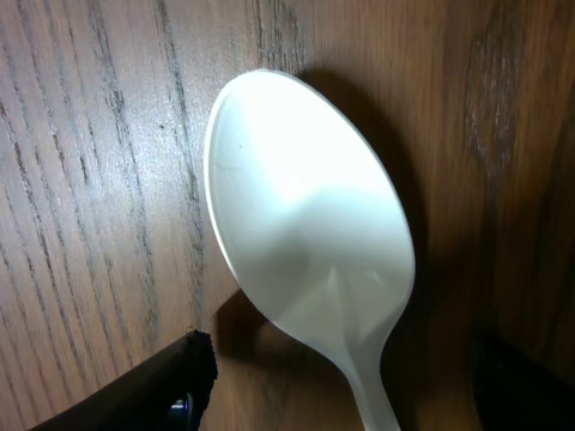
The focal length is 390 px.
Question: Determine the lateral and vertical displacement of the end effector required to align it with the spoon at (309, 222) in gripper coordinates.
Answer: 0.6 cm left, 3.3 cm up

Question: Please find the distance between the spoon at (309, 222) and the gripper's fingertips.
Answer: around 3.4 cm

